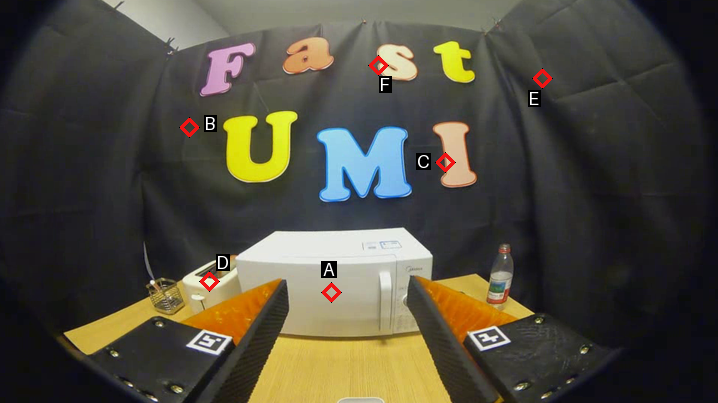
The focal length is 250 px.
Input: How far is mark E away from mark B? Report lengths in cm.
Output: 150.1
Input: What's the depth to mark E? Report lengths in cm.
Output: 63.2
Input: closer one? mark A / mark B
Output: mark A
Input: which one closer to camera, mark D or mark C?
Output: mark D
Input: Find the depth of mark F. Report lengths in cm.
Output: 91.0
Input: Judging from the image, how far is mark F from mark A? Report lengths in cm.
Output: 99.9
